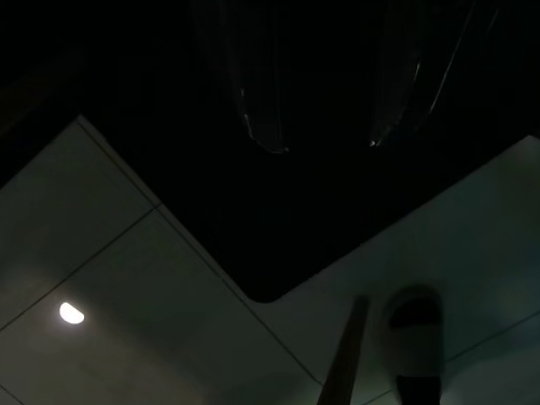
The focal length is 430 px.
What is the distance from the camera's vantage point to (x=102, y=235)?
0.758m

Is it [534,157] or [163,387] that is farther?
[163,387]

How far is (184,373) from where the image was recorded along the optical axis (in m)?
0.858

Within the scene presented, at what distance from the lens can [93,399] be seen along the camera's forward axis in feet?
2.978

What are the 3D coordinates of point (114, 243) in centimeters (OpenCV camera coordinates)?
(-26.6, 7.2, 75.9)

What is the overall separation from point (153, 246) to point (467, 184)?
1.684ft

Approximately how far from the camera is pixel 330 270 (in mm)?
712

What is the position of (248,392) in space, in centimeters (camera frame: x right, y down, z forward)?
(-4.2, 37.4, 85.5)

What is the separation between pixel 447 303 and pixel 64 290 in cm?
69.2

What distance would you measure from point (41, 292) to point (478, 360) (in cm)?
81.3

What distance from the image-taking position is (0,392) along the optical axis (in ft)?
3.031

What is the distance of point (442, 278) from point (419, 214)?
124 millimetres

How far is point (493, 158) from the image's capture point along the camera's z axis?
1.980 ft

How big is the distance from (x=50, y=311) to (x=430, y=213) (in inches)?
28.43

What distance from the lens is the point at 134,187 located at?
27.88 inches

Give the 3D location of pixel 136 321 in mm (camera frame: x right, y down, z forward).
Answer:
(-249, 223, 823)

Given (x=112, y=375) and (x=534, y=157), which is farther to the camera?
(x=112, y=375)

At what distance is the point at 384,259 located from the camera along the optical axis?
2.261 ft

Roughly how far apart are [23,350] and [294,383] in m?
0.542

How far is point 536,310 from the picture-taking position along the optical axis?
702mm
